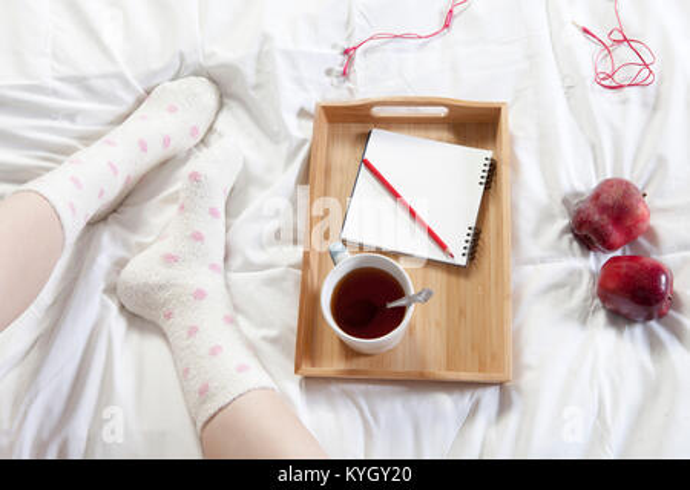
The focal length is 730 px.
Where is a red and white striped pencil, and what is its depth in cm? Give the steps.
Location: (408, 209)
Edges: (364, 160), (454, 258)
Span in the image = √((454 − 364)² + (258 − 160)²) = 133 px
True span ≈ 15.2 cm
Depth = focal length × true span ÷ span in the image = 730 × 15.2 ÷ 133 = 83.4 cm
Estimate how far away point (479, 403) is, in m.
0.800
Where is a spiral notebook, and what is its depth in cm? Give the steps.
Location: (423, 190)
Edges: (348, 207), (486, 187)
Span in the image = √((486 − 348)² + (207 − 187)²) = 139 px
True span ≈ 16.3 cm
Depth = focal length × true span ÷ span in the image = 730 × 16.3 ÷ 139 = 85.6 cm
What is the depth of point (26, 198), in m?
0.787
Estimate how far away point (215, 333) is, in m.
0.804
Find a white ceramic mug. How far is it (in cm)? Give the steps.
Location: (345, 270)
Edges: (339, 242), (384, 351)
Span in the image = √((384 − 339)² + (351 − 242)²) = 118 px
True span ≈ 12.1 cm
Depth = focal length × true span ÷ span in the image = 730 × 12.1 ÷ 118 = 74.9 cm
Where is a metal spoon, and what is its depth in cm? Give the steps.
Location: (413, 299)
Edges: (387, 307), (433, 293)
Span in the image = √((433 − 387)² + (307 − 293)²) = 48 px
True span ≈ 4.7 cm
Depth = focal length × true span ÷ span in the image = 730 × 4.7 ÷ 48 = 71.5 cm
